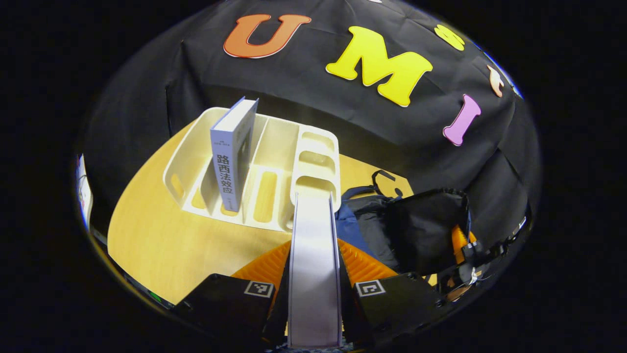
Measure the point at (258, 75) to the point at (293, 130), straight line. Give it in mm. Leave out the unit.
328

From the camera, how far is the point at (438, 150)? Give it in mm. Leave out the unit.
543

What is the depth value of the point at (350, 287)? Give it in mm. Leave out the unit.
68

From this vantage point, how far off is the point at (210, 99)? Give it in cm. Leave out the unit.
47.4

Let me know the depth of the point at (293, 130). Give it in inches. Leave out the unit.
14.7

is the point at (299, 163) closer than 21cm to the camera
Nope.

